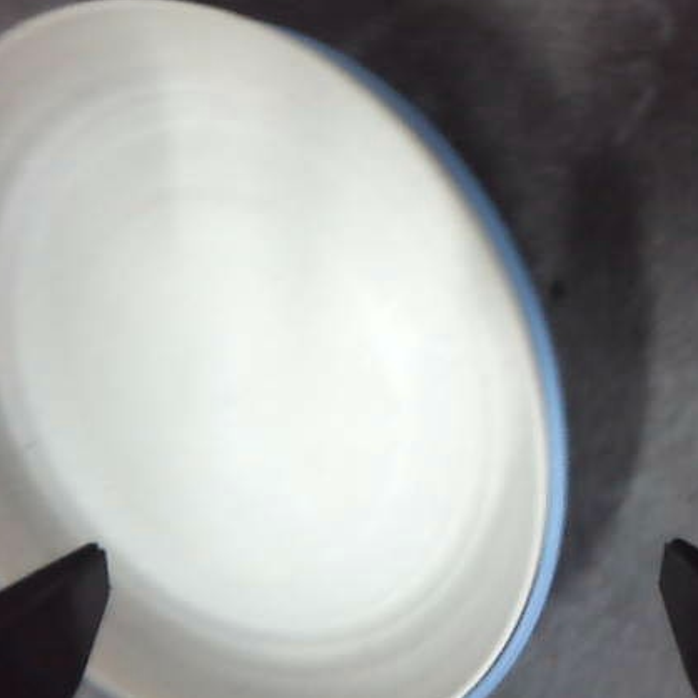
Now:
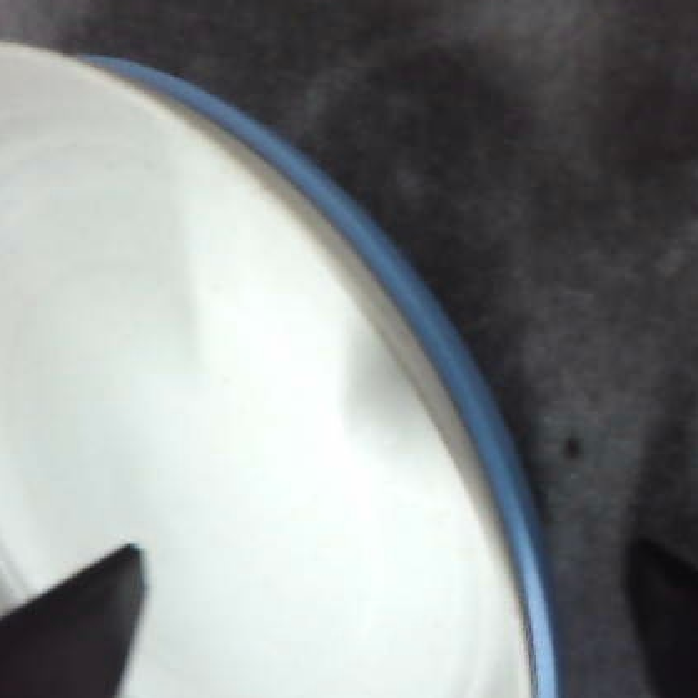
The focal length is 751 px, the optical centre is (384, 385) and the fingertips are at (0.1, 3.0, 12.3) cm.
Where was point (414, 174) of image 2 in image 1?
[433, 96]
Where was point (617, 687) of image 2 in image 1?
[598, 480]
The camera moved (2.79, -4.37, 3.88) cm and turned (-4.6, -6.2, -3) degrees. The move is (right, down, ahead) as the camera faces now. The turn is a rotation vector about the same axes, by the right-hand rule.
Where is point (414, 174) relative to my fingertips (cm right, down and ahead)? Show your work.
In image 1: (433, 96)
Lens distortion: small
Without the rotation = (433, 96) rotated by (4.6, 6.2, 3) degrees = (536, 25)
Disparity in y = 25 - 174 = -149 px
Pixels from centre = 25 - 385 = -360 px
Depth = (focal length * move down - pixels from centre * move ahead) / disparity = (751 * (-4.37) - (-360) * 3.88) / (-149) = (-3281.87 - (-1396.8)) / (-149) = -1885.07 / (-149) = 12.7 cm
Right of the camera = (x - centre x) * depth / focal length = (414 - 384) * 12.7 / 751 = 0.5 cm
Down from the camera = (y - centre y) * depth / focal length = (174 - 385) * 12.7 / 751 = -3.6 cm
From the fingertips = (right, down, depth) - fingertips = (0.5, -3.6, 12.7) - (0.1, 3.0, 12.3) = (0.4, -6.6, 0.4) cm
Is that point where the fingertips would close? no
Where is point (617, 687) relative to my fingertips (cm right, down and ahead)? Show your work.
In image 1: (598, 480)
Lens distortion: small
Without the rotation = (598, 480) rotated by (4.6, 6.2, 3) degrees = (683, 435)
Disparity in y = 435 - 687 = -252 px
Pixels from centre = 435 - 385 = 50 px
Depth = (focal length * move down - pixels from centre * move ahead) / disparity = (751 * (-4.37) - 50 * 3.88) / (-252) = (-3281.87 - 194) / (-252) = -3475.87 / (-252) = 13.8 cm
Right of the camera = (x - centre x) * depth / focal length = (617 - 384) * 13.8 / 751 = 4.3 cm
Down from the camera = (y - centre y) * depth / focal length = (687 - 385) * 13.8 / 751 = 5.5 cm
From the fingertips = (right, down, depth) - fingertips = (4.3, 5.5, 13.8) - (0.1, 3.0, 12.3) = (4.2, 2.5, 1.5) cm
Is that point where the fingertips would close? no
